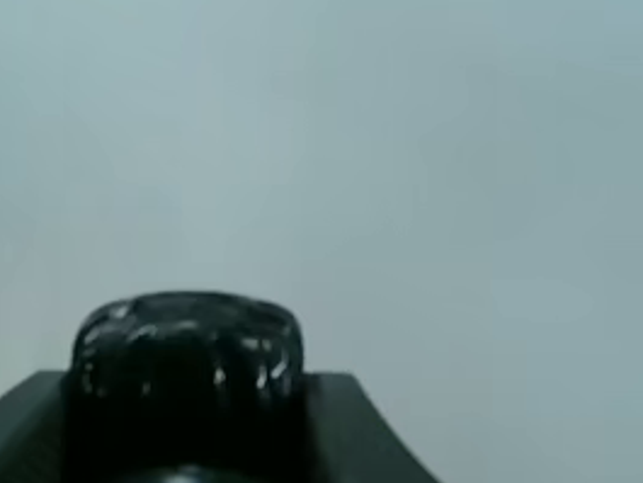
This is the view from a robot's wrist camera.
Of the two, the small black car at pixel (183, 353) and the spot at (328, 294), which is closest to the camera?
small black car at pixel (183, 353)
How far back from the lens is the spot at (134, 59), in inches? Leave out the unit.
15.0
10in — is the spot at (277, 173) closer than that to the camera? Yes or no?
no
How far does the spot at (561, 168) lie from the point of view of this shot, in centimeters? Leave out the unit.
29.2
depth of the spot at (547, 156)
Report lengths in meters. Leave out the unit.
0.293
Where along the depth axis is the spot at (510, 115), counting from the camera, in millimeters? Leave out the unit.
294
